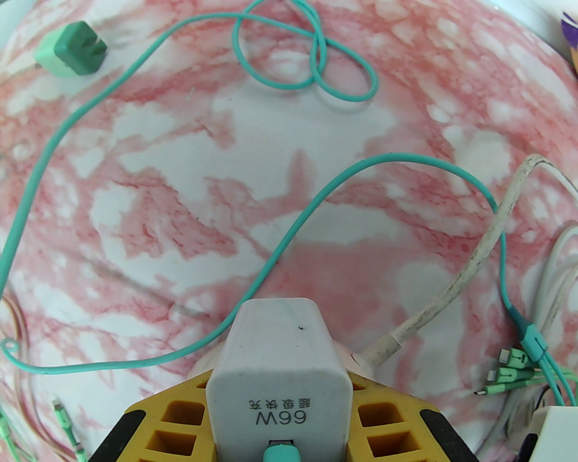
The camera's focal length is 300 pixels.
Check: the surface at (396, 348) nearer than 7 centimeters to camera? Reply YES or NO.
NO
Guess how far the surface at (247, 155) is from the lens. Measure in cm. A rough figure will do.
15 centimeters or so.
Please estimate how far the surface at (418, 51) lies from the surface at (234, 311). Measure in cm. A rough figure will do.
Close to 19 centimeters.
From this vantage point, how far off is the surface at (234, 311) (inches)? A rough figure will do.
The depth is 6 inches.
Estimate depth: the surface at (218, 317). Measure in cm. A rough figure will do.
14 centimeters or so.
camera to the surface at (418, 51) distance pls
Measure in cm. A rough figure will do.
That's 15 centimeters.
